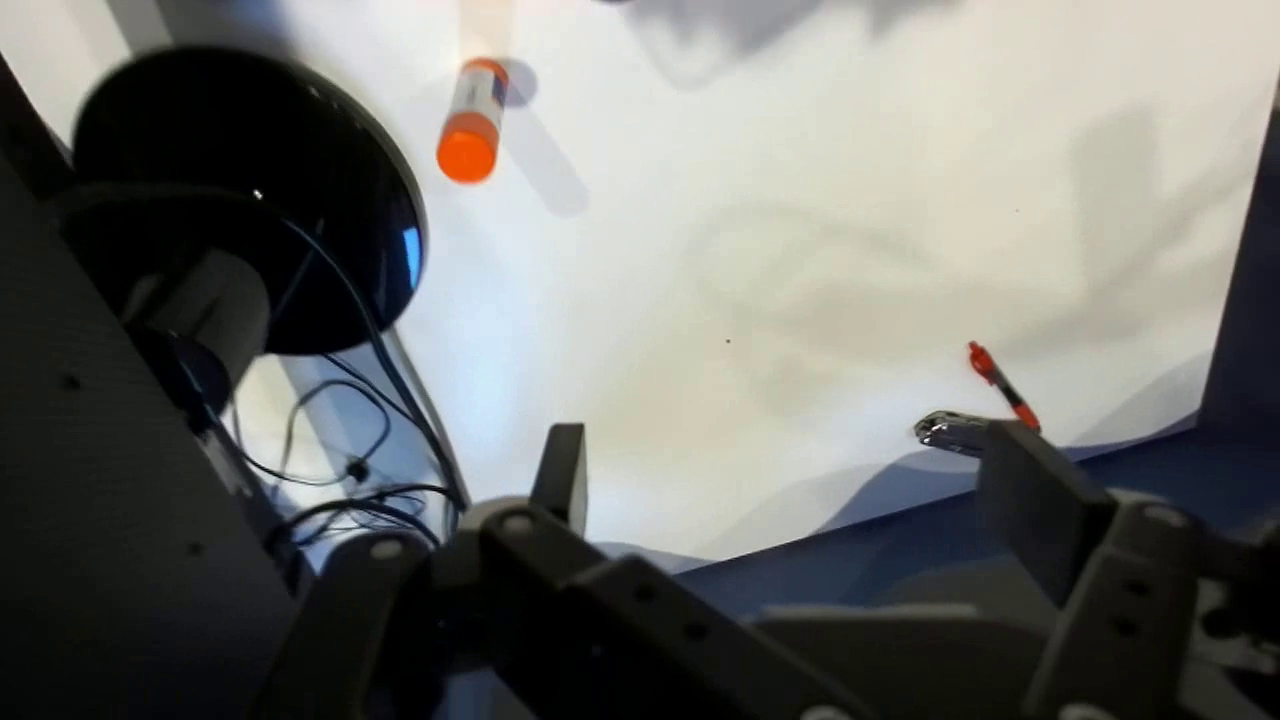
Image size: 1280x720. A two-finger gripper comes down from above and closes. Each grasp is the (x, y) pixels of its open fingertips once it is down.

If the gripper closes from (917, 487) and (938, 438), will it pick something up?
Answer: No

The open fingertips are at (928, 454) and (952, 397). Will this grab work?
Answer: Yes

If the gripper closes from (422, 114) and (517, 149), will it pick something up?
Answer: Yes

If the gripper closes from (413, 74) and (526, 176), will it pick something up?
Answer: Yes

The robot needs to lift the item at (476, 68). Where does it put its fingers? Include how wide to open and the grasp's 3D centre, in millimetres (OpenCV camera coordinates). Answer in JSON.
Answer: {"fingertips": [[420, 116], [520, 143]], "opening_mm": 48, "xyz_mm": [-84, -113, 354]}

